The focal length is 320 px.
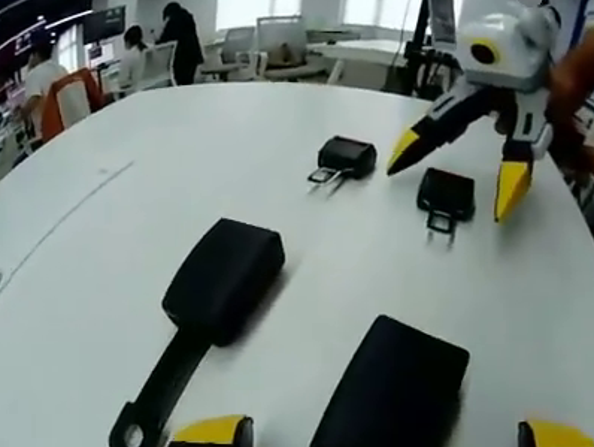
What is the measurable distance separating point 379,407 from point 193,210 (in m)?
0.232

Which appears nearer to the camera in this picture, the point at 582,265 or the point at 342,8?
the point at 582,265

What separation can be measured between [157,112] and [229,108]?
188mm

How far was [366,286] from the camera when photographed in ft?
0.637

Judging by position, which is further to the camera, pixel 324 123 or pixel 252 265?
pixel 324 123

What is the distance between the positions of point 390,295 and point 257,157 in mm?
237

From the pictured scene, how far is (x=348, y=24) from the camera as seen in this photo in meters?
3.886

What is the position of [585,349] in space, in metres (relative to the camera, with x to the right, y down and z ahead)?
(0.184, 0.077, 0.130)

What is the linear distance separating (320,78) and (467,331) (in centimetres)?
272.7

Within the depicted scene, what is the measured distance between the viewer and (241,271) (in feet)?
0.576

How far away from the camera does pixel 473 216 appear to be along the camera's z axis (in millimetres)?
253

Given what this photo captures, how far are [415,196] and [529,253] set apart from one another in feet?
0.381

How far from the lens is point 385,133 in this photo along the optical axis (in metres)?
0.420

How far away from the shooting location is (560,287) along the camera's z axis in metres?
0.175

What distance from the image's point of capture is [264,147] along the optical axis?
38.6 centimetres

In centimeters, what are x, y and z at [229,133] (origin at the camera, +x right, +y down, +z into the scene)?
(-10.2, -12.9, 44.1)

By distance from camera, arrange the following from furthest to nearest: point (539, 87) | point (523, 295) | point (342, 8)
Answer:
point (342, 8)
point (539, 87)
point (523, 295)

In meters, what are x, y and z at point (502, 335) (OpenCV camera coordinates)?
(0.121, 0.065, 0.151)

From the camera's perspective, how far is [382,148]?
0.376 m

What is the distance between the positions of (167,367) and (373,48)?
6.628ft

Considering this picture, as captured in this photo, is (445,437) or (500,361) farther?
(500,361)

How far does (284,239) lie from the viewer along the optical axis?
0.237 meters

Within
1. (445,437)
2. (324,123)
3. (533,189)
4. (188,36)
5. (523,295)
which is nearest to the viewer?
(445,437)
